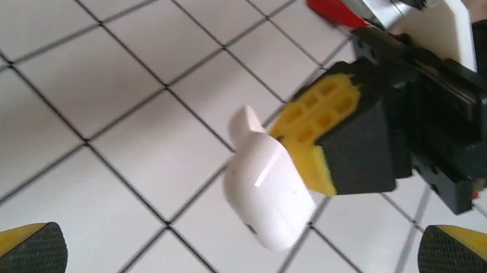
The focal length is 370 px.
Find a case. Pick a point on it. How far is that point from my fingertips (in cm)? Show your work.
Where the fingertips would meet: at (242, 241), depth ≈ 9.4 cm
Case: at (267, 191), depth ≈ 14.9 cm
Ahead = object depth − fingertip depth = 14.9 − 9.4 = 5.5 cm
Right of the fingertips ≈ 1.1 cm
Down from the fingertips ≈ 0.0 cm
Straight-line distance = √(ahead² + right² + down²) = √(5.5² + 1.1² + 0.0²) = 5.6 cm
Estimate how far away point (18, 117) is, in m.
0.304
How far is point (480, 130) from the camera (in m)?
0.151
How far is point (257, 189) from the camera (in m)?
0.148
